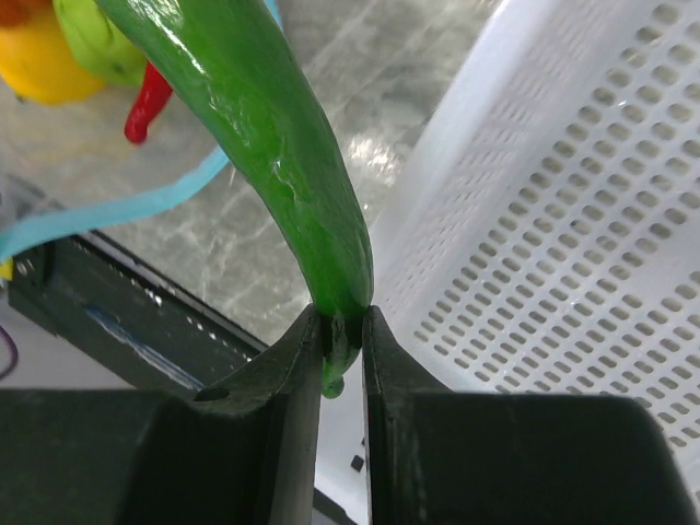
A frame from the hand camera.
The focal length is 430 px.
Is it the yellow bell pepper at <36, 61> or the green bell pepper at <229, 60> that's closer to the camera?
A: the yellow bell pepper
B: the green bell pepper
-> B
